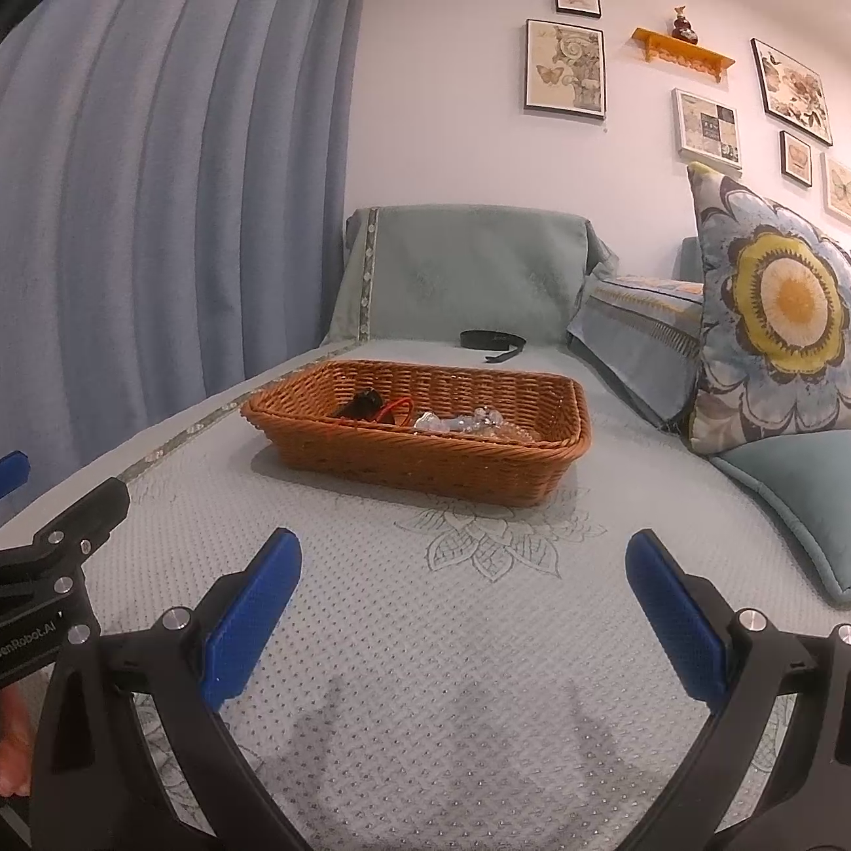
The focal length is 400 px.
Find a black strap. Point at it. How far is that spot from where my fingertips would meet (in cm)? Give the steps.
Where the fingertips would meet: pixel (469, 536), depth ≈ 12.9 cm
Black strap: pixel (495, 341), depth ≈ 109.0 cm
Forward = object depth - fingertip depth = 109.0 - 12.9 = 96.1 cm
Right of the fingertips ≈ 7.9 cm
Down from the fingertips ≈ -26.7 cm
Distance = sqrt(forward^2 + right^2 + down^2) = sqrt(96.1^2 + 7.9^2 + (-26.7)^2) = 100.1 cm
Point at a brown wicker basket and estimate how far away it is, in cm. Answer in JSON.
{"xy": [416, 459], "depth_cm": 29.1}
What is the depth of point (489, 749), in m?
0.125
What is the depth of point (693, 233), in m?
1.228
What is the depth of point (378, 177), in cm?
123.6
